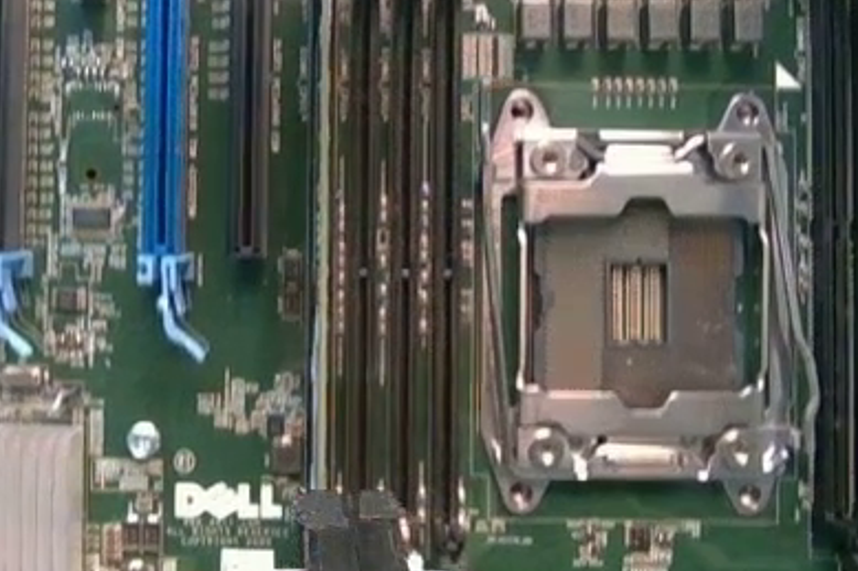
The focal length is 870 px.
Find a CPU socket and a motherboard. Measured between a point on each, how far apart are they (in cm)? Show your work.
CPU socket: pixel (640, 320), depth ≈ 21.3 cm
Motherboard: pixel (356, 104), depth ≈ 21.6 cm
Difference in the image plane ≈ 8.8 cm
Depth difference = 21.6 - 21.3 = 0.3 cm
Straight-line distance = √(difference in the image plane² + depth difference²) = √(8.8² + 0.3²) = 8.8 cm
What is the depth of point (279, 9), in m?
0.22
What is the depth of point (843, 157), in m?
0.21
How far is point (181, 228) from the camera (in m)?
0.21
